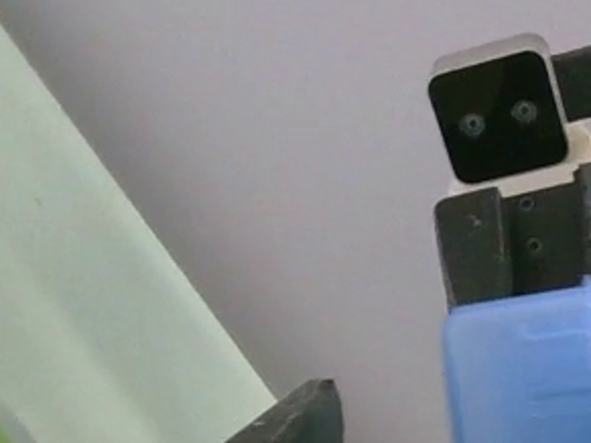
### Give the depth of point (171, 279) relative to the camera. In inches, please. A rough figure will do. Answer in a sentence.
The camera's distance to point (171, 279) comes out to 30 inches.

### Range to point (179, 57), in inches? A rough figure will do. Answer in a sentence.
In this image, the depth of point (179, 57) is roughly 32 inches.

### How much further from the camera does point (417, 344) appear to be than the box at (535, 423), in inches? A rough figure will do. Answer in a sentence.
From the camera, point (417, 344) is more distant than the box at (535, 423) by 25 inches.

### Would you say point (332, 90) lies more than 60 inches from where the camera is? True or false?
false

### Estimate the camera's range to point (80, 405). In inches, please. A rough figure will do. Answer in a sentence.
Point (80, 405) has a depth from the camera of 23 inches.

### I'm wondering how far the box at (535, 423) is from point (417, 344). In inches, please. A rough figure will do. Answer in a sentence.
A string stretched from point (417, 344) to the box at (535, 423) would measure 25 inches.

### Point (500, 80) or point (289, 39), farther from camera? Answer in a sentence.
Between point (289, 39) and point (500, 80), the one that lies farther from the camera is point (289, 39).

